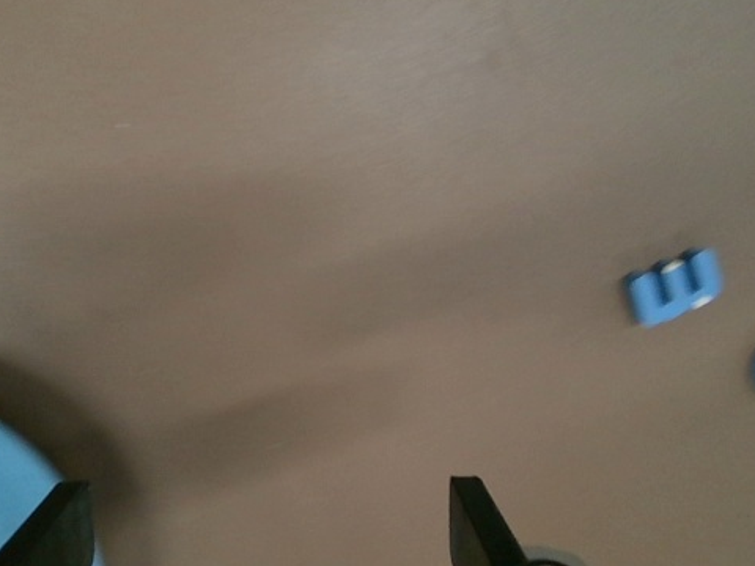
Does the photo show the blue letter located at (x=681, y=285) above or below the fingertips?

In the photo, the blue letter located at (x=681, y=285) is above the fingertips.

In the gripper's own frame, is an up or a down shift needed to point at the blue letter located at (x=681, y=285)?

It's up.

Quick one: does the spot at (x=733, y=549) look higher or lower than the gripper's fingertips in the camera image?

In the camera image, the spot at (x=733, y=549) appears lower than the gripper's fingertips.

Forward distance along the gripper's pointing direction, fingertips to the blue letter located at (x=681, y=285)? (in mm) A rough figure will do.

That'd be 102 millimeters.

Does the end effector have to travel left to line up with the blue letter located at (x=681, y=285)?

no

